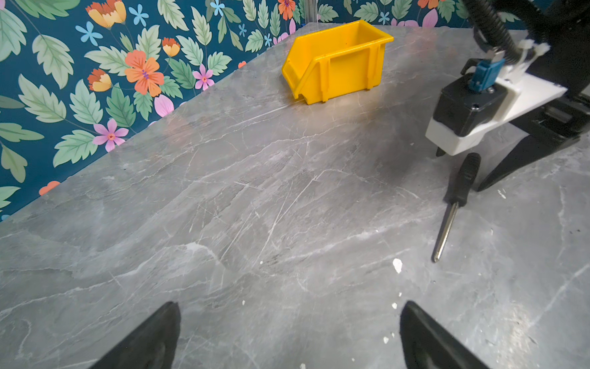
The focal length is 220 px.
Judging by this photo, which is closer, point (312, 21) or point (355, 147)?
point (355, 147)

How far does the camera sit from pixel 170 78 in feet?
1.66

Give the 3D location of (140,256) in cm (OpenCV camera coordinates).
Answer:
(-18.6, 8.2, 26.9)

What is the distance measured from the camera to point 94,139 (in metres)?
0.43

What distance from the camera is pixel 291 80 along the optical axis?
44.3 cm

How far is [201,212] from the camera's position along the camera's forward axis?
0.30 m

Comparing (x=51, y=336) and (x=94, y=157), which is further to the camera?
(x=94, y=157)

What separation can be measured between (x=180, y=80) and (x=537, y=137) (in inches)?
24.10

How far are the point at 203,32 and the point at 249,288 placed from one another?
22.14 inches

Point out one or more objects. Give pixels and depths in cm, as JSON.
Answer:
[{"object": "bin", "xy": [344, 71], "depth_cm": 40.3}]

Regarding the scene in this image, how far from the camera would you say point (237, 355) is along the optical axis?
7.41 inches

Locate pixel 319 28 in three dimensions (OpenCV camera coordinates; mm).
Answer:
(83, -488, 752)

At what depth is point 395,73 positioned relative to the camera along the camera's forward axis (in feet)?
1.57

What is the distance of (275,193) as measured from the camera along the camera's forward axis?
0.30 m

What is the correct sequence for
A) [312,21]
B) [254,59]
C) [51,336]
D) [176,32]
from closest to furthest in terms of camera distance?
[51,336], [176,32], [254,59], [312,21]

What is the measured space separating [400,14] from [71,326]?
2.887 feet

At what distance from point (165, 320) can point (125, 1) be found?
21.71 inches

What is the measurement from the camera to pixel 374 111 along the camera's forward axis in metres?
0.40
